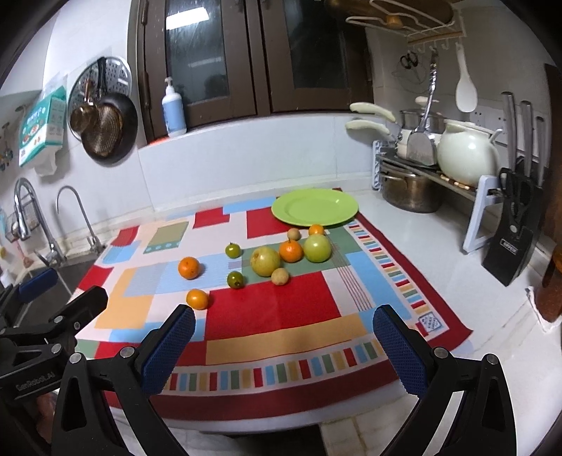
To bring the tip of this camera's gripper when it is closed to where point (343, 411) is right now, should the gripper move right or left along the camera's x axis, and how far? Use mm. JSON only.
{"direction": "right", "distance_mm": 59}

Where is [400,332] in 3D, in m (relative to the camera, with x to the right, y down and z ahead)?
(0.050, 0.040, 0.078)

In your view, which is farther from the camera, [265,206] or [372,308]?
[265,206]

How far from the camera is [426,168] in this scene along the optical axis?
417 mm

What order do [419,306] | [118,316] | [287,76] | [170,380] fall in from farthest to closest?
[287,76] → [118,316] → [419,306] → [170,380]

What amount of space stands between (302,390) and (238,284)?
19.1 cm

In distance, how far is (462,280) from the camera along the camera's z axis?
28.4 cm

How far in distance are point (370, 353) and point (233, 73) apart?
74.1 cm

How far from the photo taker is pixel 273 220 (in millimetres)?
537

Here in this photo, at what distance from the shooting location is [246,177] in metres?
0.612

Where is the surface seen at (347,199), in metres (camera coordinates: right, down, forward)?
(0.171, -0.112, 0.560)

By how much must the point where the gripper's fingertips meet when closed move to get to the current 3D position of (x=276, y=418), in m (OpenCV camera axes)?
(-0.009, 0.143, 0.035)

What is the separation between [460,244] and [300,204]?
430 mm

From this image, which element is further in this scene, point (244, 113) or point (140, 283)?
point (244, 113)

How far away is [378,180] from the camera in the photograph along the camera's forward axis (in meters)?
0.638

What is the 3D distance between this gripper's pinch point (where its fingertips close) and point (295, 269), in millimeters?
242

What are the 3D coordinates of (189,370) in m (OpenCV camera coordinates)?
(-0.118, 0.161, 0.215)

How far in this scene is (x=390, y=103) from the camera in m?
0.536

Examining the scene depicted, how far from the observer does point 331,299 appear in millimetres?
302

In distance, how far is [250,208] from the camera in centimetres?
61.0

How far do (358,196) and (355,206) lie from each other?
0.447 ft

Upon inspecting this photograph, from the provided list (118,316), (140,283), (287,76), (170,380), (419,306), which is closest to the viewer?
(170,380)

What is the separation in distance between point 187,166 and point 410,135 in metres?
0.616

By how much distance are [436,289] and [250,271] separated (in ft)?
1.056

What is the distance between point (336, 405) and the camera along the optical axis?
170mm

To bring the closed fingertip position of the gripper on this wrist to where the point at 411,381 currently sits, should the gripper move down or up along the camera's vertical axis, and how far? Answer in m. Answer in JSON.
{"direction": "down", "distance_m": 0.019}

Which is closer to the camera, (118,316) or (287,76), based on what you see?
(118,316)
